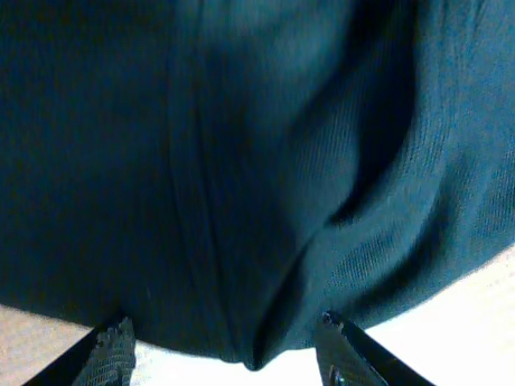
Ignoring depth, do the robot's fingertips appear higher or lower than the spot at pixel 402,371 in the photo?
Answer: higher
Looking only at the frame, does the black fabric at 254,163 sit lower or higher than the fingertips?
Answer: higher
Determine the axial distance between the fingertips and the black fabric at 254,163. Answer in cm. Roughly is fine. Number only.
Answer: 4
